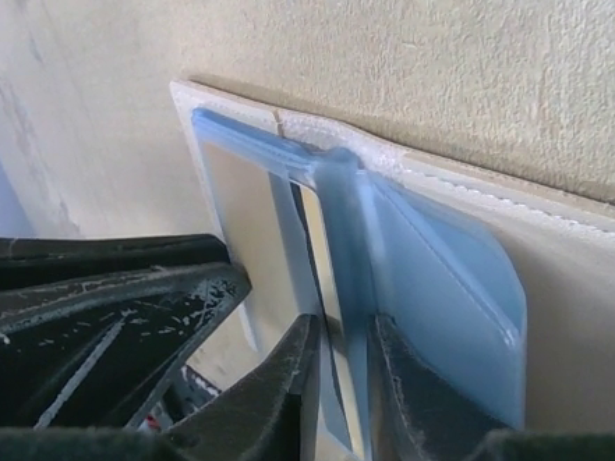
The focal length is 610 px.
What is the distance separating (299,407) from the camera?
0.09 m

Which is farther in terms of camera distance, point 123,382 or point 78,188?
point 78,188

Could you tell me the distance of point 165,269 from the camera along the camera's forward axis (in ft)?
0.56

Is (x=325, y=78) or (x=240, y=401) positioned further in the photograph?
(x=325, y=78)

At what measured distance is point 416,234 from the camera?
121mm

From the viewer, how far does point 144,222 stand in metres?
0.29

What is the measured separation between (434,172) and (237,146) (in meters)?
0.06

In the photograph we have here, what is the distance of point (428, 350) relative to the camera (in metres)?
0.13

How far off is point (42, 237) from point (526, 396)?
0.58 m

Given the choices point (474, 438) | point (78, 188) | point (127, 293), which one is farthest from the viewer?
point (78, 188)

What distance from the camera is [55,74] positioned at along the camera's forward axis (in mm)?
310

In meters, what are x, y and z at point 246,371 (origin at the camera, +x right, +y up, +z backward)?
(-0.027, -0.062, -0.267)

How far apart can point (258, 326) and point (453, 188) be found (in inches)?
4.41

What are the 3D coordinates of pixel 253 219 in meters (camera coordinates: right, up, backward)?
(-0.015, 0.003, -0.167)

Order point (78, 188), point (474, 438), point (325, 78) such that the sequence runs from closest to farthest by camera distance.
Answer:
1. point (474, 438)
2. point (325, 78)
3. point (78, 188)

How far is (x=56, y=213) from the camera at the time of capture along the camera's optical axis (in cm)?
48.7

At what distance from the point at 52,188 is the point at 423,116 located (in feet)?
1.32

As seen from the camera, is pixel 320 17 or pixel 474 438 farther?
pixel 320 17

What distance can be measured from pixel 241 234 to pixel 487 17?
105 millimetres

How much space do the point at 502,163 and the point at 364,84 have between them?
0.03m

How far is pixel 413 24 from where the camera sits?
104 mm

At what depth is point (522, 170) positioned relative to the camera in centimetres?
9.7

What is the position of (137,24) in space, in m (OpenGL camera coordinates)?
(-0.054, 0.065, -0.200)
